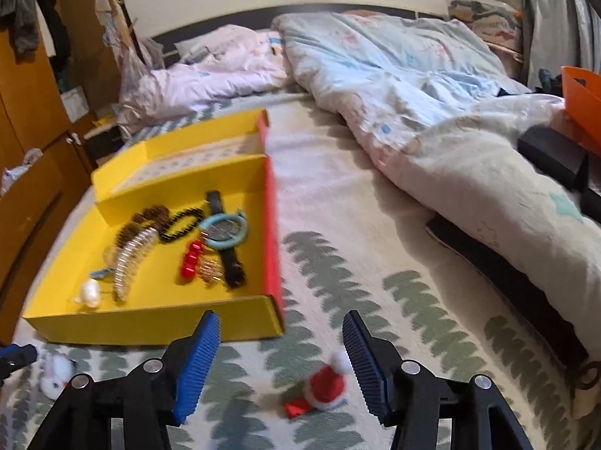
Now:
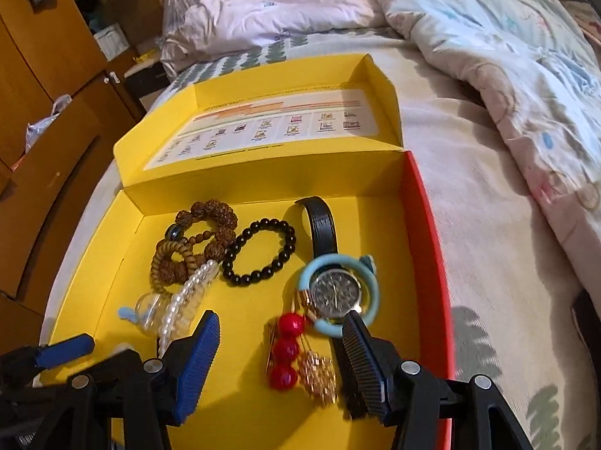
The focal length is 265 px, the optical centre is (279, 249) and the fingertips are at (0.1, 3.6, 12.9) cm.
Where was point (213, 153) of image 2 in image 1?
[157, 177]
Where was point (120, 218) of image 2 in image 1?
[91, 227]
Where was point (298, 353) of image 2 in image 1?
[197, 259]
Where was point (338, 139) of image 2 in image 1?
[230, 158]
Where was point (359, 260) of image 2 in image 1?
[236, 214]
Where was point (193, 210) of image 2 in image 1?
[143, 213]
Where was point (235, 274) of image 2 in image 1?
[167, 236]
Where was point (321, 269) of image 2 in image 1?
[215, 222]
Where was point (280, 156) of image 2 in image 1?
[196, 171]
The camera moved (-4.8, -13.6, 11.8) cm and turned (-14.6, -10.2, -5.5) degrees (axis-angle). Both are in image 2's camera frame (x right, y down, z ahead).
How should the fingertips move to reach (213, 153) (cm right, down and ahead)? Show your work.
Same point in image 1: (157, 177)
Lens distortion: too large to triangulate
Estimated depth: about 26.7 cm
Right of the camera: about -7.2 cm
Down from the camera: about -10.4 cm
From the fingertips = (right, down, depth) - fingertips = (-7.2, -10.4, 26.7) - (0.1, 3.6, 12.9) = (-7.3, -14.0, 13.8) cm
Is that point where the fingertips would close? no
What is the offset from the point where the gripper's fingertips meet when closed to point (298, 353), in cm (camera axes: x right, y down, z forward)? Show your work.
Same point in image 1: (197, 259)
Lens distortion: small
Without the rotation = (197, 259) rotated by (14.6, 10.2, 5.5) degrees = (248, 186)
Parallax in y = 186 - 353 = -167 px
Pixels from centre = 186 - 249 = -63 px
Depth = (focal length * move down - pixels from centre * move ahead) / parallax = (265 * (-13.6) - (-63) * 11.8) / (-167) = (-3604 - (-743.4)) / (-167) = -2860.6 / (-167) = 17.1 cm
Right of the camera: about 1.3 cm
Down from the camera: about 7.1 cm
From the fingertips = (right, down, depth) - fingertips = (1.3, 7.1, 17.1) - (0.1, 3.6, 12.9) = (1.2, 3.5, 4.2) cm
Is that point where the fingertips would close? no
